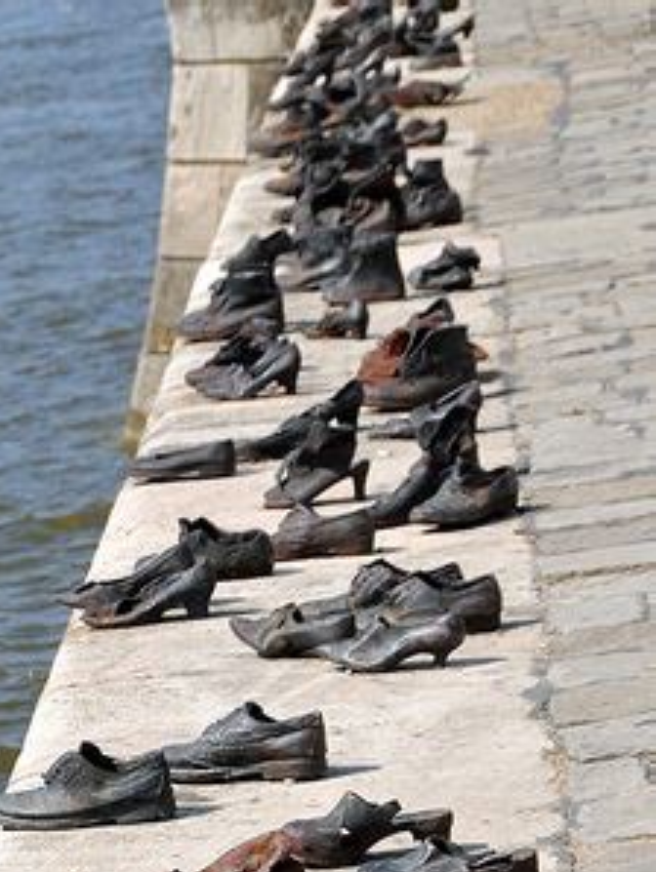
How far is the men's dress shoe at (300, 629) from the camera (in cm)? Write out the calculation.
Opposite edges: (233, 634), (355, 624)
Real span parallel to the image plane ~ 24.6 cm
Span in pixels = sqrt((355 - 233)**2 + (634 - 624)**2) = 122 px
Focal length ~ 5530 px
Depth = focal length * real span / span in pixels = 5530 * 24.6 / 122 = 1115.1 cm
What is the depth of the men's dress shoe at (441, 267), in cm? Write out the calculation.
Opposite edges: (409, 273), (478, 273)
Real span parallel to the image plane ~ 20.8 cm
Span in pixels = 478 - 409 = 69 px
Depth = focal length * real span / span in pixels = 5530 * 20.8 / 69 = 1667.0 cm
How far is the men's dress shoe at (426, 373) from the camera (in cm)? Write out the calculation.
Opposite edges: (365, 400), (473, 346)
Real span parallel to the image plane ~ 31.2 cm
Span in pixels = sqrt((473 - 365)**2 + (400 - 346)**2) = 121 px
Depth = focal length * real span / span in pixels = 5530 * 31.2 / 121 = 1425.9 cm
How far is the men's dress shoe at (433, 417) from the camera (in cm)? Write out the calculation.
Opposite edges: (372, 437), (482, 387)
Real span parallel to the image plane ~ 29.7 cm
Span in pixels = sqrt((482 - 372)**2 + (437 - 387)**2) = 121 px
Depth = focal length * real span / span in pixels = 5530 * 29.7 / 121 = 1357.4 cm
